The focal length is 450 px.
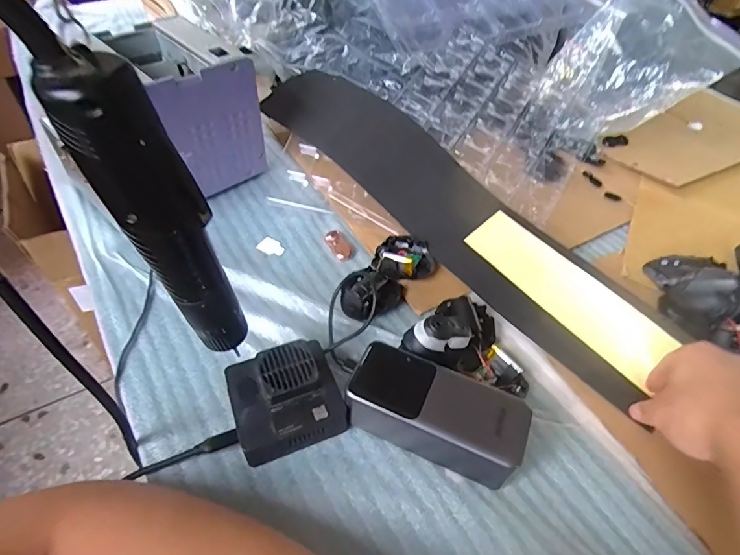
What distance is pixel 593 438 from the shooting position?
1.154 ft

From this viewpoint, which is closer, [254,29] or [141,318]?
[141,318]

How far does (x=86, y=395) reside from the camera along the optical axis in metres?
1.203

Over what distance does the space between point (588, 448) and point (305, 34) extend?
71.0 cm

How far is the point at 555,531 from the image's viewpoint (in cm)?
30.7

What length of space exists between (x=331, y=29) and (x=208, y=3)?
347 millimetres

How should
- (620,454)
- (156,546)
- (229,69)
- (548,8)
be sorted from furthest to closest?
1. (548,8)
2. (229,69)
3. (620,454)
4. (156,546)

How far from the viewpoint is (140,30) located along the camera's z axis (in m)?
0.504

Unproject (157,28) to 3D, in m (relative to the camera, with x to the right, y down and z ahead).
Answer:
(-0.241, -0.283, 0.516)

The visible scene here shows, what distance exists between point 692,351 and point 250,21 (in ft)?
2.565

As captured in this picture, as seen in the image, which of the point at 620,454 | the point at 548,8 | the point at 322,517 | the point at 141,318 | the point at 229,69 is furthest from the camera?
the point at 548,8

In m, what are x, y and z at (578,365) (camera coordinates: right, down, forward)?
(0.201, 0.084, 0.421)

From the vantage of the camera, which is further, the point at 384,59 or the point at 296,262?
the point at 384,59

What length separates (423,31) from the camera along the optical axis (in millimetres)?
659

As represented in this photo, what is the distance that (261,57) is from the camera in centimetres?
71.8

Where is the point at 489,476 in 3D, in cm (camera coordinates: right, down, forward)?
(8.6, 14.4, 31.8)

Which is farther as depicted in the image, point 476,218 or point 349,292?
point 476,218

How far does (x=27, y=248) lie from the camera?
2.893 feet

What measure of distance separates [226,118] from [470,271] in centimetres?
31.0

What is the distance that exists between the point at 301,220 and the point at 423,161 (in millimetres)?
157

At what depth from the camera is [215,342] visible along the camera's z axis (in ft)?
1.011

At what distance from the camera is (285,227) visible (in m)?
0.502

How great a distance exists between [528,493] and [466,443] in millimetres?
74
